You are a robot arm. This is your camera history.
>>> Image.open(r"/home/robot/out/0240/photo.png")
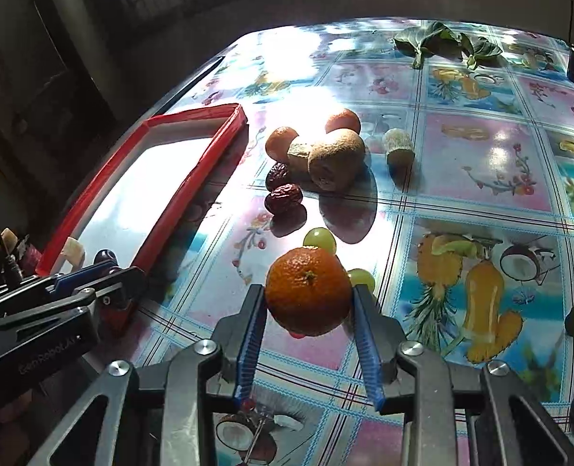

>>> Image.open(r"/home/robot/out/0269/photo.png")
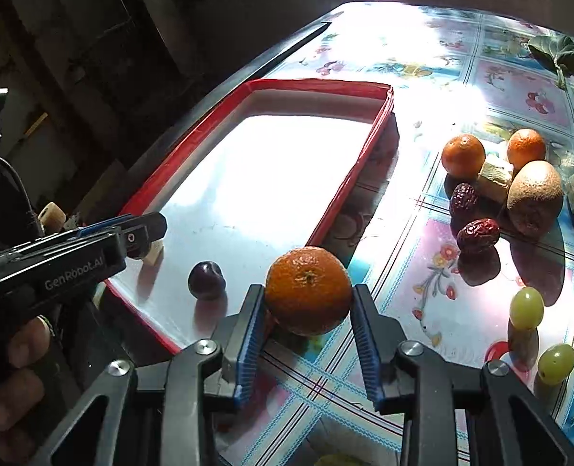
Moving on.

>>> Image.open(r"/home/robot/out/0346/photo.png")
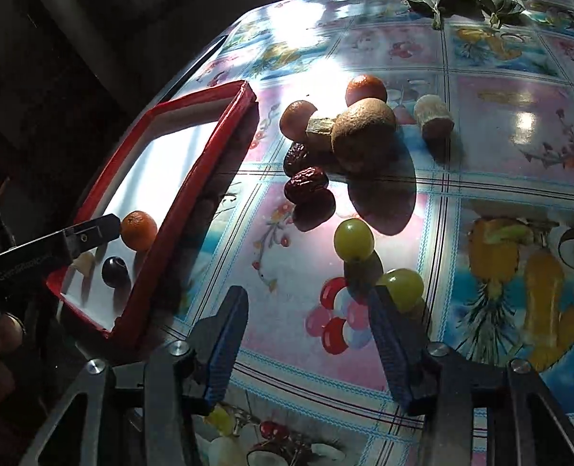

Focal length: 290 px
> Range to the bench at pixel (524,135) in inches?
6.4 in
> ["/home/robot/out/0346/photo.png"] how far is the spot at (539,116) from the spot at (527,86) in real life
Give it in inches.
1.9 in
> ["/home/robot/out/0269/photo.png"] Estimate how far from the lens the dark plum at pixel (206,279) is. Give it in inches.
7.7 in
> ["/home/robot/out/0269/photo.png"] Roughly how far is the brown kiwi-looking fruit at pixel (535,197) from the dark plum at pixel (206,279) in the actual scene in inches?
8.9 in
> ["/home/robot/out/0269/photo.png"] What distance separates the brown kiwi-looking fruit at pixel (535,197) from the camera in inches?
5.3 in
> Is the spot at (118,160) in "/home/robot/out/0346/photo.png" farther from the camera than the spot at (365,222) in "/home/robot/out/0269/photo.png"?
yes
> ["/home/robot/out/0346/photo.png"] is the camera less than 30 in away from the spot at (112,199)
yes
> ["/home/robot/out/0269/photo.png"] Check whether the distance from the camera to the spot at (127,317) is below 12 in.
yes
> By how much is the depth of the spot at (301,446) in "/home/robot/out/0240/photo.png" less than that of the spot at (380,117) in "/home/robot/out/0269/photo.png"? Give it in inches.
3.7 in
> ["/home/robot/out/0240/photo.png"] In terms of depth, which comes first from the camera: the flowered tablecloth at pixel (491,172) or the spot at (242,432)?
the spot at (242,432)
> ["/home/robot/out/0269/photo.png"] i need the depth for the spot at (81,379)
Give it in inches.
8.0 in
